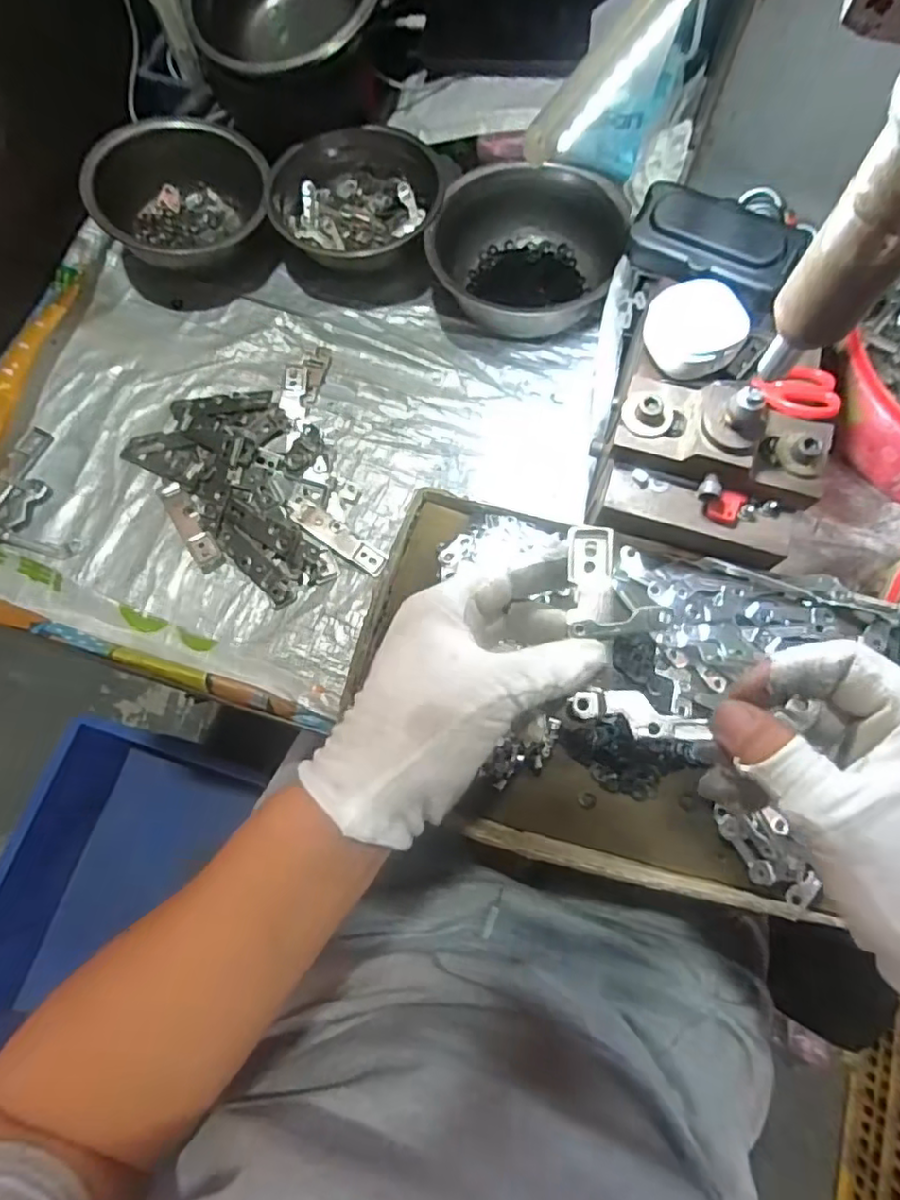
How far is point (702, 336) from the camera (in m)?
0.374
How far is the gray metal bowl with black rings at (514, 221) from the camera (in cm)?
51.3
